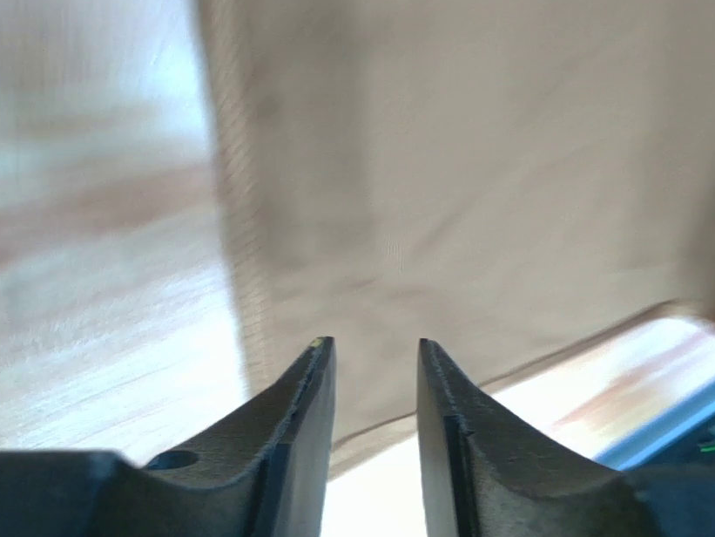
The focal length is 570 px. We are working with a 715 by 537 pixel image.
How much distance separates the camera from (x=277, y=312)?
194 mm

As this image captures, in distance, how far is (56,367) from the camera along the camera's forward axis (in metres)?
0.16

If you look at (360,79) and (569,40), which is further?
(569,40)

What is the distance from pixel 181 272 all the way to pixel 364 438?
121 mm

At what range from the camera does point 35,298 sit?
0.15m

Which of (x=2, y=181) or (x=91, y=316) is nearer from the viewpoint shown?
(x=2, y=181)

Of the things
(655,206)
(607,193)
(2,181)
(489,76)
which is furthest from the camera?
(655,206)

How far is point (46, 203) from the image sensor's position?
0.469 ft

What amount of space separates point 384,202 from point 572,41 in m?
0.09

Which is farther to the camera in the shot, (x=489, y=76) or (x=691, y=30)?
(x=691, y=30)

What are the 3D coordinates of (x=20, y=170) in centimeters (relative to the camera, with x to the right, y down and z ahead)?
(-8.0, -2.3, 13.7)

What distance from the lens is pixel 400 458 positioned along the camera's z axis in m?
0.27

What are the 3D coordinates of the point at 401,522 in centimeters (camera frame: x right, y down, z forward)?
(2.4, 13.5, 29.6)

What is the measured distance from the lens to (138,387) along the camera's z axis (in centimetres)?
17.9

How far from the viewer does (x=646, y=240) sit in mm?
293

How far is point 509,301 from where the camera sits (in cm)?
25.8

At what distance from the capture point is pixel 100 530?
0.104 feet

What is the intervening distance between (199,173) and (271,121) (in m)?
0.03

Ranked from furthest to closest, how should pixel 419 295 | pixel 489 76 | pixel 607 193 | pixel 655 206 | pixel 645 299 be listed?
pixel 645 299, pixel 655 206, pixel 607 193, pixel 419 295, pixel 489 76

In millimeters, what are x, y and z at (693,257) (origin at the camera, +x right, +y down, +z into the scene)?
(199, -6, 326)

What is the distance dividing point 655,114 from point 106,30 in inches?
8.84

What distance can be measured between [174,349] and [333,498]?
0.12 metres

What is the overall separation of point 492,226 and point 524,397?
4.71 inches
